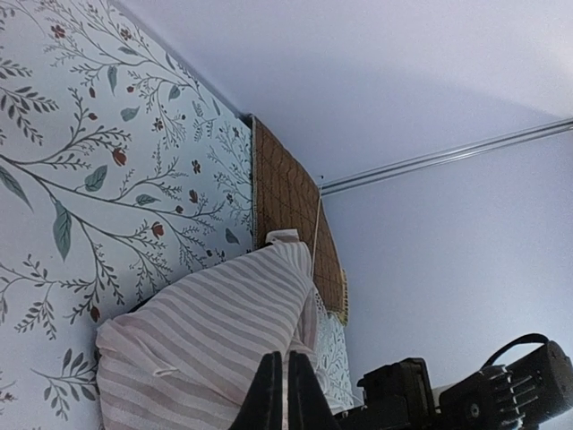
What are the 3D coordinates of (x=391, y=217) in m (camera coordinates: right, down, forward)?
(0.322, 0.019, 0.871)

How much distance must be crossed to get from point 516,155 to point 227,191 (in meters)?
0.880

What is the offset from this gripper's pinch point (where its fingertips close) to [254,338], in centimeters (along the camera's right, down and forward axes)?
(-2.2, 4.5, 12.5)

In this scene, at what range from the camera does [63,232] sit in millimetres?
169

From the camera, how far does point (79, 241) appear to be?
0.181m

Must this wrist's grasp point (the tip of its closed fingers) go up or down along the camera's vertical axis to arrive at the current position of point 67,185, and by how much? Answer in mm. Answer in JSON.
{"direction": "up", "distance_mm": 70}

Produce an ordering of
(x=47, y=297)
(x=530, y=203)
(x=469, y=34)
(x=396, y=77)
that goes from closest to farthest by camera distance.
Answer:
(x=47, y=297)
(x=469, y=34)
(x=396, y=77)
(x=530, y=203)

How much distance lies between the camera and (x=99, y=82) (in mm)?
222

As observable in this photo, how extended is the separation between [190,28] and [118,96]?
0.543 ft

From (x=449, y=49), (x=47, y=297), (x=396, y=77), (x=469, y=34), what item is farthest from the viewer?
(x=396, y=77)

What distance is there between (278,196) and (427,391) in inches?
16.38

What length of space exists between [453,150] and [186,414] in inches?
36.42

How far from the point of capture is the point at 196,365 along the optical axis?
6.62 inches

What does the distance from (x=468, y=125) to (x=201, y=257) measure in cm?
73.7

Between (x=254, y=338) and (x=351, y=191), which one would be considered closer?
(x=254, y=338)

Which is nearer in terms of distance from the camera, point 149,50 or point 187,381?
point 187,381

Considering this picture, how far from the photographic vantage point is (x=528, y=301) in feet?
2.104

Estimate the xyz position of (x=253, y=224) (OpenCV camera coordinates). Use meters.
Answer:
(-0.043, 0.020, 0.443)

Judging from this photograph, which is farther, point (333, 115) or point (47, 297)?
point (333, 115)

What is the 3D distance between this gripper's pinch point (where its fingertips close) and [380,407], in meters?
0.100

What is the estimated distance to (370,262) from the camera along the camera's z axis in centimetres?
86.4

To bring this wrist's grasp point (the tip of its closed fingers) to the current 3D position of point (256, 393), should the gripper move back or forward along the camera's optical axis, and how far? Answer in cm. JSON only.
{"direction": "back", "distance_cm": 2.6}

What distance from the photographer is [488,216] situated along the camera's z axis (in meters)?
0.752

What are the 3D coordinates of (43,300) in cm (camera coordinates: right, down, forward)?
(-14.8, 5.5, 14.3)

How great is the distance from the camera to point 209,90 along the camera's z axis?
0.440 meters

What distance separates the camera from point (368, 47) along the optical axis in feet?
1.357

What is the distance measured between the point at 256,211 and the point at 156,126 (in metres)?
0.207
